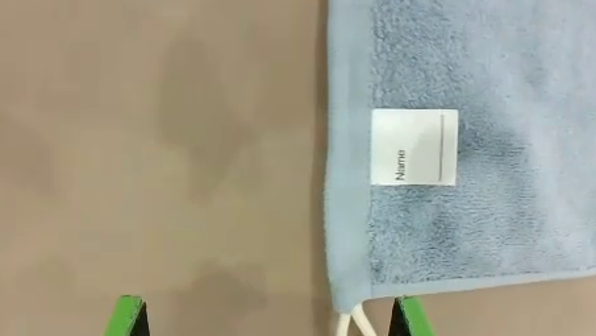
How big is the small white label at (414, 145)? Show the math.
Physical size ~ 3.0 cm
Endpoints: (414, 110), (414, 183)
Size in the image = 183 - 110 = 73 px
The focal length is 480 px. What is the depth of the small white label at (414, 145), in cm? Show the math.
Distance = focal length * physical size / size in the image = 480 * 3.0 / 73 = 19.7 cm
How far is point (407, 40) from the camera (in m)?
0.177
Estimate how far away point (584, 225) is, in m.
0.201
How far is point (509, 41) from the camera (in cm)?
17.8
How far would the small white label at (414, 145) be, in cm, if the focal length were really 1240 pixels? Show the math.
Distance = focal length * physical size / size in the image = 1240 * 3.0 / 73 = 51.0 cm
